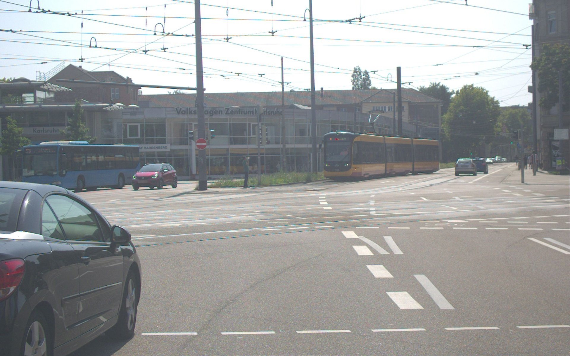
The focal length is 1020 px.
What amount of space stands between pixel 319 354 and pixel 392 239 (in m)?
10.9

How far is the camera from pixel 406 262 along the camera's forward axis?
15.7 m

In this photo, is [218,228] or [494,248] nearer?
[494,248]

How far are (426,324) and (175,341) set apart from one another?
266 centimetres

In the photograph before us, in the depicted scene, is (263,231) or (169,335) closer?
(169,335)

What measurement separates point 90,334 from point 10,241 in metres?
2.67

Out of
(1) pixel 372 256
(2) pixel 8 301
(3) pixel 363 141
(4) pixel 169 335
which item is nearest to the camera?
(2) pixel 8 301

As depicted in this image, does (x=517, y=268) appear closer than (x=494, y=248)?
Yes

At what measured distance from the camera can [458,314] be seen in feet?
35.1

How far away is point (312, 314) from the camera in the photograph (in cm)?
1049

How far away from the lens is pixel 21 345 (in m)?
6.02

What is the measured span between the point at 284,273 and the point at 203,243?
4514mm

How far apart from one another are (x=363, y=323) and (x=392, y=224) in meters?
13.1

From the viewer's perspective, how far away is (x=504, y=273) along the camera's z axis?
14.3 m

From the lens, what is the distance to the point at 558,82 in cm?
7939

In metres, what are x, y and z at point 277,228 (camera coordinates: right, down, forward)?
(-0.13, 1.17, 22.07)

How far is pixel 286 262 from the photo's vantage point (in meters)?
15.7

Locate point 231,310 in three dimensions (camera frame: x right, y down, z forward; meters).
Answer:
(-0.56, 1.47, 11.07)

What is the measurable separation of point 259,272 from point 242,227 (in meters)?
8.33

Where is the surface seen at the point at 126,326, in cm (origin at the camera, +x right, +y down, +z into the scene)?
(-130, 125, 844)

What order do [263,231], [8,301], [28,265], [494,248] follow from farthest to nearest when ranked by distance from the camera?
[263,231]
[494,248]
[28,265]
[8,301]

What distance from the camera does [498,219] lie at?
24537 mm

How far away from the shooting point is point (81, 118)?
79297 millimetres
